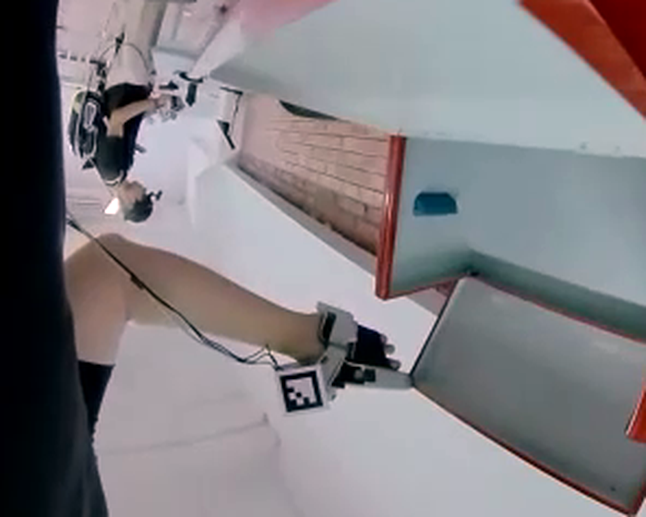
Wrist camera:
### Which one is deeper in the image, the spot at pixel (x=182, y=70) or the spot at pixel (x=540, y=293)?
Probably the spot at pixel (x=182, y=70).

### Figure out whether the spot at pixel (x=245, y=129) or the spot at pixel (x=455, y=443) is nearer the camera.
Pretty sure it's the spot at pixel (x=455, y=443).

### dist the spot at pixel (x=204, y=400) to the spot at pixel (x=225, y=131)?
I get 2.17 m.

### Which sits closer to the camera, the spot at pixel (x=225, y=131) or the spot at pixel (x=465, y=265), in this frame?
The spot at pixel (x=465, y=265) is nearer the lens.

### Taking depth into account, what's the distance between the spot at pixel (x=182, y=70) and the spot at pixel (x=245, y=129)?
0.87 m or so.

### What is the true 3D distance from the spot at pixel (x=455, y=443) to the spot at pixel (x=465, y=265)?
Close to 0.48 m.

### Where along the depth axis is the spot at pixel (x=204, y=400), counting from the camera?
The camera is 2.80 m from the spot at pixel (x=204, y=400).

